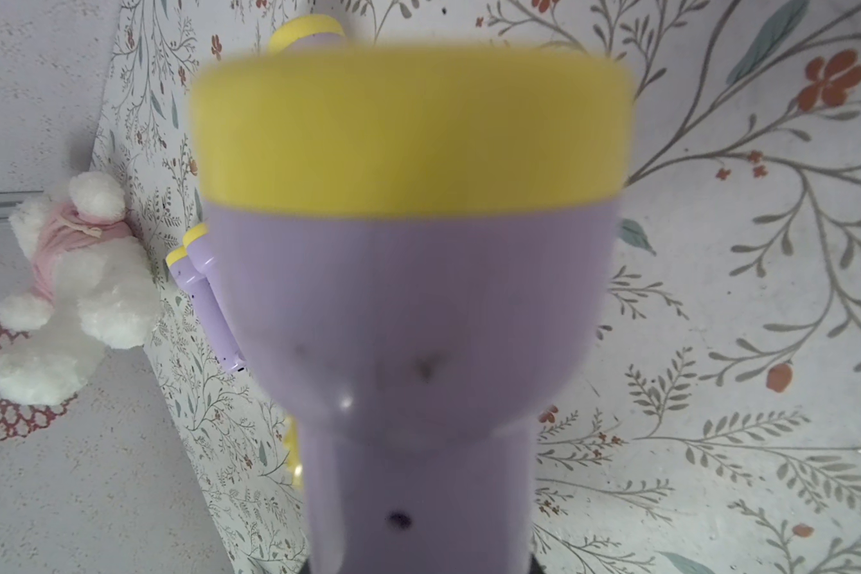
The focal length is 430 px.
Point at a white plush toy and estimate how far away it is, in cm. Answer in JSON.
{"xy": [89, 306], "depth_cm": 44.3}
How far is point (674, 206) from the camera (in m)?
0.172
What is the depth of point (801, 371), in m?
0.160
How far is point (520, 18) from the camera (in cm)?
19.1
